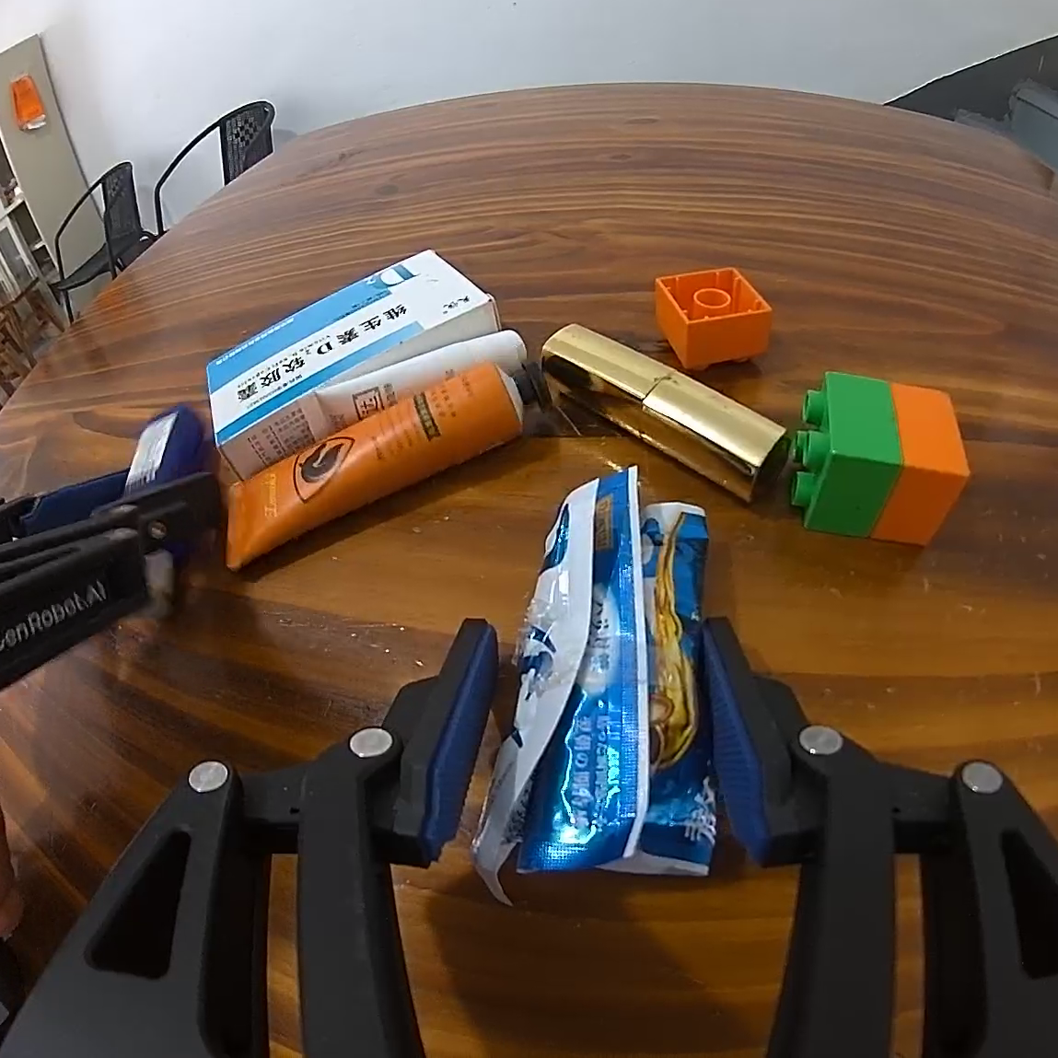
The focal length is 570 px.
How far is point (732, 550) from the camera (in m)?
0.143
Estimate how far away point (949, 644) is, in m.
0.119
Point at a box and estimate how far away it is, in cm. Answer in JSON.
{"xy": [417, 303], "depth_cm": 19.0}
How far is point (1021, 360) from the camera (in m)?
0.186
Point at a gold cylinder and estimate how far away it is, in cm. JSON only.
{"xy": [724, 440], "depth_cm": 14.1}
